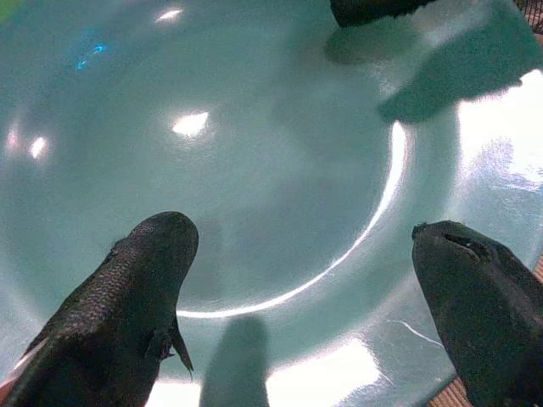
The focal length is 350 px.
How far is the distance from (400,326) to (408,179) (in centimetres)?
4.8

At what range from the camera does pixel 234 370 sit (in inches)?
4.04

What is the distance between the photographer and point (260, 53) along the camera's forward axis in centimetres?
14.9

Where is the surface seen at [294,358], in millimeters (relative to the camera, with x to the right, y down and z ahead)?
(6, 45, 100)

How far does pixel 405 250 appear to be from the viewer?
10.7 cm

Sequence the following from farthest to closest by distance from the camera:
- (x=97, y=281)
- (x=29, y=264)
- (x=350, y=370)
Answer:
1. (x=29, y=264)
2. (x=350, y=370)
3. (x=97, y=281)

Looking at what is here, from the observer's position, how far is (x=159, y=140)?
14.7 cm

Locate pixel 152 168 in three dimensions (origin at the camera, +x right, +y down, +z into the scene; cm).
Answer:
(-5.0, -1.5, 14.3)

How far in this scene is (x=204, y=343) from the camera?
0.360 ft

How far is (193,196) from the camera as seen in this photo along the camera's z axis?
135 millimetres

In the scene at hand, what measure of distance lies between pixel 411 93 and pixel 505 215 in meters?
0.054

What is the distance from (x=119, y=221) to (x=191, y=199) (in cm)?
3.0

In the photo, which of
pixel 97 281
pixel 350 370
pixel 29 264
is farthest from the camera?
pixel 29 264

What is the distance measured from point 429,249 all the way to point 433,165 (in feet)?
0.121

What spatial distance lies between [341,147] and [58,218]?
116mm

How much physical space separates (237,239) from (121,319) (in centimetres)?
6.5

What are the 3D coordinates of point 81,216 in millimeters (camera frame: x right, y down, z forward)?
(-78, 5, 139)

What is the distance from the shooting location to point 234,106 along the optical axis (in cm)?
14.6

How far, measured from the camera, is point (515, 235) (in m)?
0.096

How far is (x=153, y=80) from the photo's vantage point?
0.157 m

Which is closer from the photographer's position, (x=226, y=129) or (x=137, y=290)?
(x=137, y=290)

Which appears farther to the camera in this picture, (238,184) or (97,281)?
(238,184)
